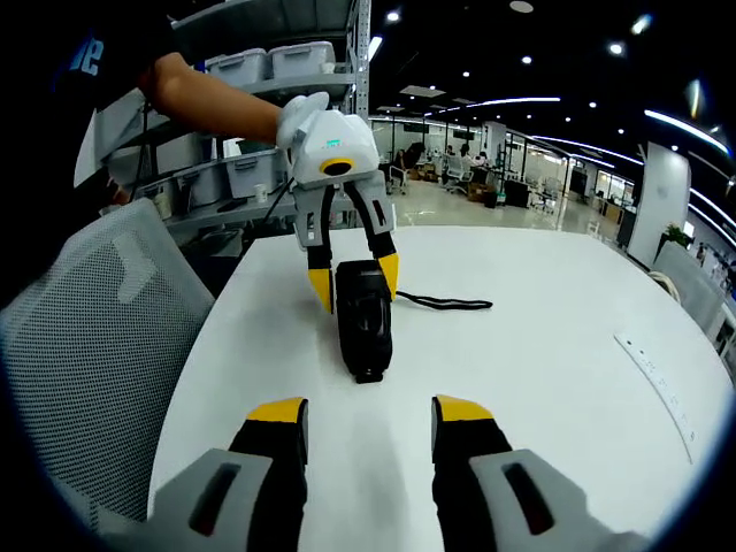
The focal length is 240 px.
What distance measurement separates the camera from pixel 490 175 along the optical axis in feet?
13.637

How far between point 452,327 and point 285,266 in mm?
281

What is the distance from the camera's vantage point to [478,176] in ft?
14.024

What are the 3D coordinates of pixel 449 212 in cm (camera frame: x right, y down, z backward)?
(120.3, -113.3, -355.9)

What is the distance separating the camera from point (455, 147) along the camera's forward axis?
522.6cm

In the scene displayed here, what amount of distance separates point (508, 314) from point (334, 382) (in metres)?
0.232

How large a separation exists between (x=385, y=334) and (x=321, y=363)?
0.246ft

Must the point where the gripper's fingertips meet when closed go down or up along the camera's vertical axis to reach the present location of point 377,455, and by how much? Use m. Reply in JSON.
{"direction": "down", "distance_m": 0.062}

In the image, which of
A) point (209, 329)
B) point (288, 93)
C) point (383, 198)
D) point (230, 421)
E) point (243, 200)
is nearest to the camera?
point (230, 421)

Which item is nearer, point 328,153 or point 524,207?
point 328,153

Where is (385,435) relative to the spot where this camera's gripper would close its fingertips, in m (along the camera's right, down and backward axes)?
(0.006, 0.053, -0.033)

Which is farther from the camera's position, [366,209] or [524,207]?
[524,207]

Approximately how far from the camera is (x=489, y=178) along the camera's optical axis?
419.1 centimetres

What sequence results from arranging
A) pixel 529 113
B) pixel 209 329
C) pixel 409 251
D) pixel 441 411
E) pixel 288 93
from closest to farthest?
1. pixel 441 411
2. pixel 209 329
3. pixel 409 251
4. pixel 288 93
5. pixel 529 113

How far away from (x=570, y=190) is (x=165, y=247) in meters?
7.106

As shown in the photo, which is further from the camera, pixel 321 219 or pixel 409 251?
pixel 409 251

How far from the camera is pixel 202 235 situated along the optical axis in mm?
1467

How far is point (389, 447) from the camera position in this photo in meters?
0.149

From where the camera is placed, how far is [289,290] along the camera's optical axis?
0.328 m

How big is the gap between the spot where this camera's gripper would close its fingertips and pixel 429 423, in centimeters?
7.5

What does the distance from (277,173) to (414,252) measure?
1047mm

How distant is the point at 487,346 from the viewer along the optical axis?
0.770 ft

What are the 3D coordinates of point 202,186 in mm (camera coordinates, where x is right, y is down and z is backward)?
(-913, -527, -999)

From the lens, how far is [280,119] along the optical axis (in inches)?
6.13

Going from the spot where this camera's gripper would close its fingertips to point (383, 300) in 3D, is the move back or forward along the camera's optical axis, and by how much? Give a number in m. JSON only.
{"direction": "forward", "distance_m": 0.066}

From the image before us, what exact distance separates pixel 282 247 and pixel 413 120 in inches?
253.66

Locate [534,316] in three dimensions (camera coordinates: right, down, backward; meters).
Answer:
(0.218, 0.044, -0.274)
